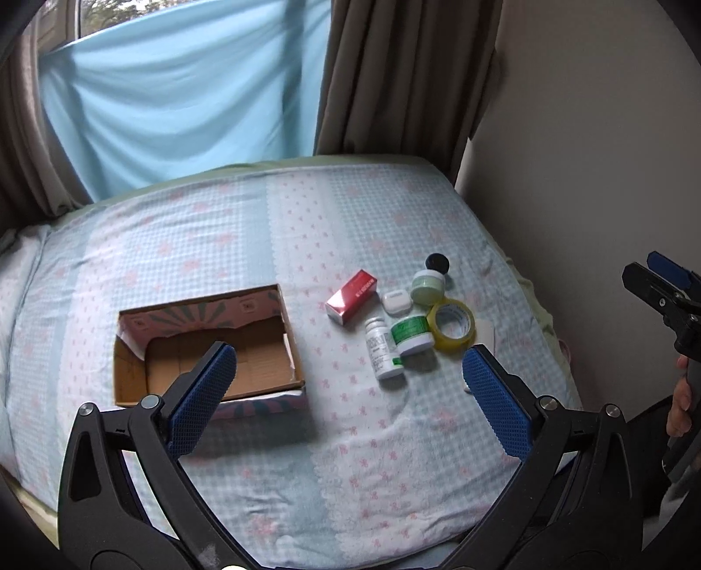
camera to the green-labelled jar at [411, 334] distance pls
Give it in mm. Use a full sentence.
The green-labelled jar at [411, 334] has a depth from the camera of 462 mm.
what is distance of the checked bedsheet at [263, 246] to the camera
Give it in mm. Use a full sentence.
Along the camera's viewing axis, the checked bedsheet at [263, 246] is 639 mm out.
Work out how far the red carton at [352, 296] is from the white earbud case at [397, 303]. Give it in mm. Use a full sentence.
The red carton at [352, 296] and the white earbud case at [397, 303] are 105 mm apart.
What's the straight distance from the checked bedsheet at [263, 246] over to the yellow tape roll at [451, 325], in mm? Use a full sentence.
Measured point to point, the checked bedsheet at [263, 246] and the yellow tape roll at [451, 325] are 481 mm apart.
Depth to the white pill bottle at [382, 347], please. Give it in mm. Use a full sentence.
The z-distance from the camera to the white pill bottle at [382, 347] is 471 mm.
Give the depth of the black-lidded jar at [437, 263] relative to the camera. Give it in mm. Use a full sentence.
The black-lidded jar at [437, 263] lies at roughly 590 mm from the camera.
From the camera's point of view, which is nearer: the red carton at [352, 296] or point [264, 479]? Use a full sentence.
From the camera's viewpoint, the closer of the red carton at [352, 296] and point [264, 479] is point [264, 479].
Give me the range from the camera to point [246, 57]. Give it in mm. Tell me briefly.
Measured from the camera, point [246, 57] is 661 mm away.
